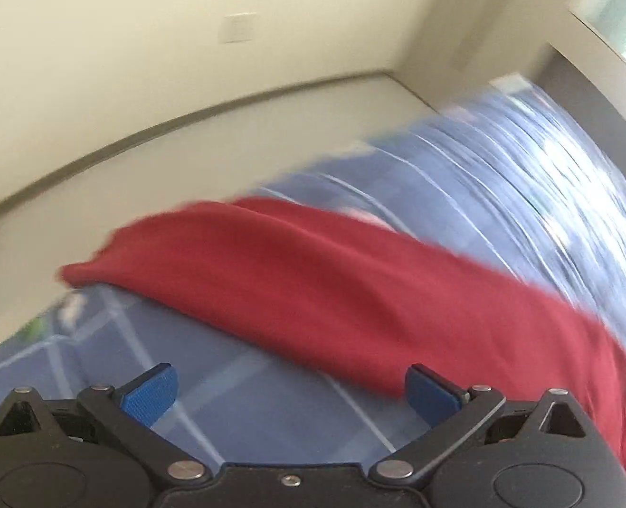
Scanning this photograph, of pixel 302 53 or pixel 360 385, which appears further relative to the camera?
pixel 302 53

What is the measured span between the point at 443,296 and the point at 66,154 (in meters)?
0.947

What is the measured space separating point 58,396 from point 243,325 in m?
0.107

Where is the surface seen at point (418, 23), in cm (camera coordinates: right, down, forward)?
(50.4, -108.2, 135.8)

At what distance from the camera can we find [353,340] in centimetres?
18.6

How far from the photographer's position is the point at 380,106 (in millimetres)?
1395

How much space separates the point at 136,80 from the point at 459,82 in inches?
52.94

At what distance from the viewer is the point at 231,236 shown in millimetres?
202

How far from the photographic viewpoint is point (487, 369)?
198 mm

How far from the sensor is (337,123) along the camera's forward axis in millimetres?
1226

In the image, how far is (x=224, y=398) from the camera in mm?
160

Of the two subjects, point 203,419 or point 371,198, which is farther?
point 371,198

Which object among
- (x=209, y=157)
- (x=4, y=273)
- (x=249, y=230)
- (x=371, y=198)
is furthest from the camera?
(x=209, y=157)

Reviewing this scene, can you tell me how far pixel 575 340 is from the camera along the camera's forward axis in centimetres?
24.7

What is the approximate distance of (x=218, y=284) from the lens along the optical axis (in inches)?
7.27

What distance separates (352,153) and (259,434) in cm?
24.9

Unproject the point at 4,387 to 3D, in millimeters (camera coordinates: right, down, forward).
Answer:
(-161, 67, 124)

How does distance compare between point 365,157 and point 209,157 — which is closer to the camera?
point 365,157

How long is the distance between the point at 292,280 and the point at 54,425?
146mm

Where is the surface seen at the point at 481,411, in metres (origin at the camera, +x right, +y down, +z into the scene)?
(0.045, 0.040, 0.079)

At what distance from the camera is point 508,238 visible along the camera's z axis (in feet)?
1.018

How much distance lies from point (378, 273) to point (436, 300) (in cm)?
4.5

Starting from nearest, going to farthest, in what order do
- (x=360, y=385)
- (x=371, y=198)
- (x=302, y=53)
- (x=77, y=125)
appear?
(x=360, y=385), (x=371, y=198), (x=77, y=125), (x=302, y=53)
